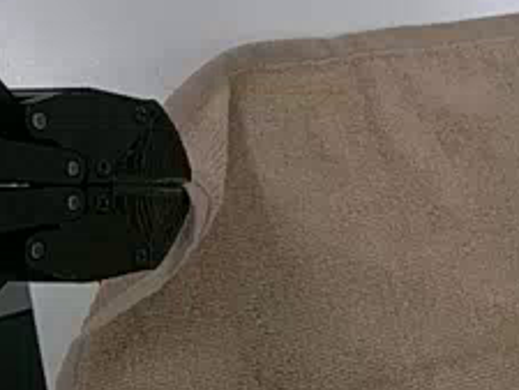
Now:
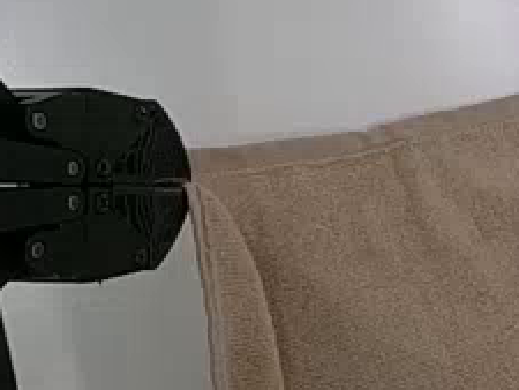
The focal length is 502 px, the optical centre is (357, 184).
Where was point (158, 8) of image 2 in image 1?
[204, 26]
